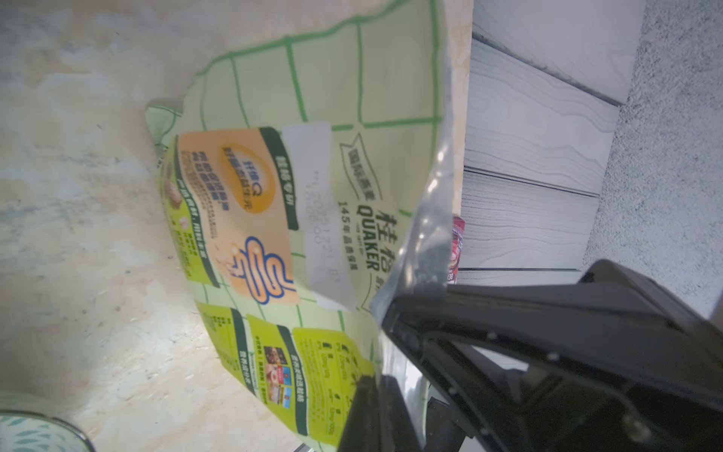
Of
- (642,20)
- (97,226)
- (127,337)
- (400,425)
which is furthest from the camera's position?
(642,20)

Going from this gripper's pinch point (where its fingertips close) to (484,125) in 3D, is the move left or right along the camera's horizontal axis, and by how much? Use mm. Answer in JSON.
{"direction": "right", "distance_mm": 218}

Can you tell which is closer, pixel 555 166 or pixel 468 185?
pixel 555 166

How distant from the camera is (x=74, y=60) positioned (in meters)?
0.14

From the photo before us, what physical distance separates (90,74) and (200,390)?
0.776 feet

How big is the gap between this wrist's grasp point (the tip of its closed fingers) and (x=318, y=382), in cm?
4.0

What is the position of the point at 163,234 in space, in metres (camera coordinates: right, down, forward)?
(-0.154, -0.004, 0.189)

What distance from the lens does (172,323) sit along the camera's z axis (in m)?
0.21

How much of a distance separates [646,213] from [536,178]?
161mm

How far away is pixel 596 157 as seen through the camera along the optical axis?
42.4cm

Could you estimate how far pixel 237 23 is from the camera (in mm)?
193

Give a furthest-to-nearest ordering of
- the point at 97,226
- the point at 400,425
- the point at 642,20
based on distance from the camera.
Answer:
the point at 642,20
the point at 97,226
the point at 400,425

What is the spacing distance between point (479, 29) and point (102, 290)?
1.902 ft

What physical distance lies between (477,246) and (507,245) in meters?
0.06

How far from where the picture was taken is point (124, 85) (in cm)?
16.0

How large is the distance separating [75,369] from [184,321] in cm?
6.3

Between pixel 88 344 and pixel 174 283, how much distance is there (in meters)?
0.06

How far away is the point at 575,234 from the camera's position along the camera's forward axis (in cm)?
47.6

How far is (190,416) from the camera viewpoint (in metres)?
0.23

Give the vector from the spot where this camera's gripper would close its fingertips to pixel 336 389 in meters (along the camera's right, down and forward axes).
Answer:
(-0.015, 0.014, 0.020)

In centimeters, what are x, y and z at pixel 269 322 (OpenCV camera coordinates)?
(-5.3, 4.2, 13.4)

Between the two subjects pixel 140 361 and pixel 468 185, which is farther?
pixel 468 185

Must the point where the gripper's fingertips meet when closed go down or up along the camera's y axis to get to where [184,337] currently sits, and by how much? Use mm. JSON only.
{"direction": "down", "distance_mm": 27}

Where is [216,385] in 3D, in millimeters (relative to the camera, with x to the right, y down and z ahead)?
(-147, 131, 242)

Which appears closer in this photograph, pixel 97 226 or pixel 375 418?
pixel 375 418

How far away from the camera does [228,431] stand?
0.856 feet

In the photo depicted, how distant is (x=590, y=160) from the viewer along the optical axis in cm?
42.9
